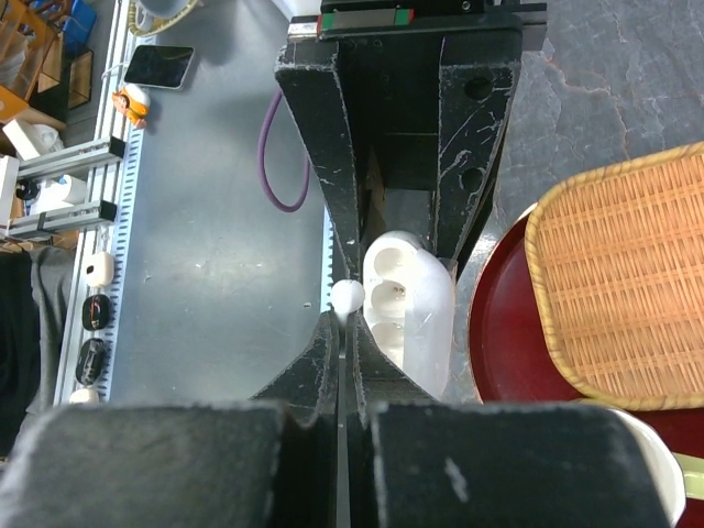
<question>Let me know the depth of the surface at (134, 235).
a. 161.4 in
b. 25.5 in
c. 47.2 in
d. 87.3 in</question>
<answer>b. 25.5 in</answer>
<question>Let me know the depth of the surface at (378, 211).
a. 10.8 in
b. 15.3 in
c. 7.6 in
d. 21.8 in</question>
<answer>c. 7.6 in</answer>
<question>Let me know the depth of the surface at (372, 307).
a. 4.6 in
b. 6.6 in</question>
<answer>b. 6.6 in</answer>
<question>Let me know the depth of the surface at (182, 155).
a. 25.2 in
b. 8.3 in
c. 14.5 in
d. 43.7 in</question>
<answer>a. 25.2 in</answer>
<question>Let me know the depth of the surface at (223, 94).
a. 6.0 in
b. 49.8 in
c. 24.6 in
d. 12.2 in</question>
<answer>c. 24.6 in</answer>
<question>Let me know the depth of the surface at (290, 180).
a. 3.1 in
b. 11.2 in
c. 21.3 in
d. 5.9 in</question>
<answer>c. 21.3 in</answer>
